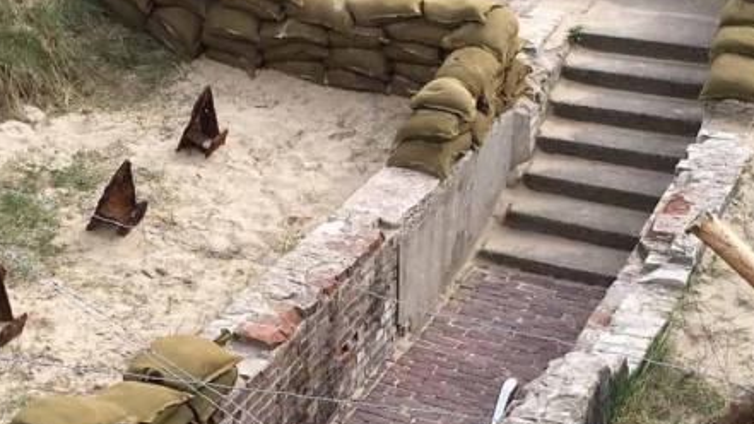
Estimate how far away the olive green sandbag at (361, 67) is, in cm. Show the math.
Edge pixels: (329, 53), (387, 68)
Real size ~ 35.5 cm
Apparent size = sqrt((387 - 329)**2 + (68 - 53)**2) = 60 px
Focal length ~ 1600 px
Depth = focal length * real size / apparent size = 1600 * 35.5 / 60 = 946.7 cm
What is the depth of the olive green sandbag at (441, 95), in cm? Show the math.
Edge pixels: (412, 97), (479, 112)
Real size ~ 36.1 cm
Apparent size = sqrt((479 - 412)**2 + (112 - 97)**2) = 69 px
Depth = focal length * real size / apparent size = 1600 * 36.1 / 69 = 837.1 cm
